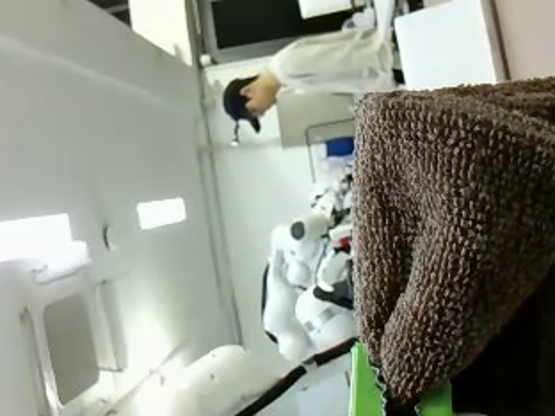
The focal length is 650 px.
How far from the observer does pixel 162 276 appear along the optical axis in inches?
172.65

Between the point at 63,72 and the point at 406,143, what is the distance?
3647 millimetres

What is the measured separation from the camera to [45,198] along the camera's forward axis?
9.996 feet

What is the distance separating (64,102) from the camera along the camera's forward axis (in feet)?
11.247

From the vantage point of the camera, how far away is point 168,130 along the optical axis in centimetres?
501.7

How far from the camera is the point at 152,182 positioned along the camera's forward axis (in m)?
4.495

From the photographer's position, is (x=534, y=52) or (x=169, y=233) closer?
(x=534, y=52)

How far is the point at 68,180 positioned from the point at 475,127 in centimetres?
343.5

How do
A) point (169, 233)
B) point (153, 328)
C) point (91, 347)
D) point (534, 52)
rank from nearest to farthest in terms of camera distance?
point (534, 52) < point (91, 347) < point (153, 328) < point (169, 233)

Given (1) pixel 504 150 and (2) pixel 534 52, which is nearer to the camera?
(1) pixel 504 150

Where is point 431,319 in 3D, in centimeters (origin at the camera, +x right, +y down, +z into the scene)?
(2.6, 1.9, 10.6)

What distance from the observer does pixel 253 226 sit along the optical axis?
228.42 inches

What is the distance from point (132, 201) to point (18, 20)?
1452mm

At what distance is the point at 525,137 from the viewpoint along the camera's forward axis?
9.3 cm

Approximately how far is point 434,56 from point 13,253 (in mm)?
2488

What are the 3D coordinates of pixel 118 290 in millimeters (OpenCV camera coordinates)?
(-926, 485, 3689)

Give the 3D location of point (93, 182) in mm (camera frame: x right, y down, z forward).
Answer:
(-1047, -144, 3594)

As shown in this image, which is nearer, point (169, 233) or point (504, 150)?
point (504, 150)

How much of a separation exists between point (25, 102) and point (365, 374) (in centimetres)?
320.2

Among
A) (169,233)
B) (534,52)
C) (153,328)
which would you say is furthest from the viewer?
(169,233)

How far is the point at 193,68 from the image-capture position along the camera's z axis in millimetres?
5774

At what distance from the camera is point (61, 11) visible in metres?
3.519

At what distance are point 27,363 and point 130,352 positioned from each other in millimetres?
1075
